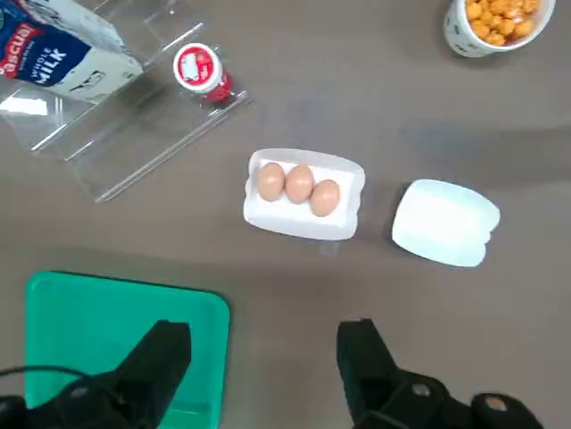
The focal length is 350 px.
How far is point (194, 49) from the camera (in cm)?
40.6
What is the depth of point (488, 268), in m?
0.558
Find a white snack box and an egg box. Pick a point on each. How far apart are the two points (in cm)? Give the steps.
White snack box: pixel (445, 223), depth ~ 52.9 cm
Egg box: pixel (306, 194), depth ~ 51.6 cm
Difference across the image ~ 22.0 cm
Depth difference = 52.9 - 51.6 = 1.3 cm
Distance = sqrt(difference across the image**2 + depth difference**2) = sqrt(22.0**2 + 1.3**2) = 22.0 cm
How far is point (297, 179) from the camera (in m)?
0.512
